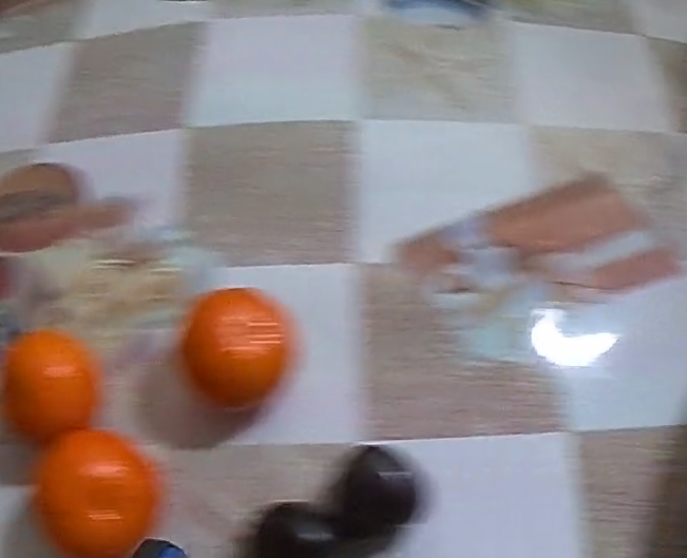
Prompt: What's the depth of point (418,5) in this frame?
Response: 27.7cm.

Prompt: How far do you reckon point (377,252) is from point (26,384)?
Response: 12.3cm.

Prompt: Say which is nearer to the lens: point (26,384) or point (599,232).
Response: Point (26,384).

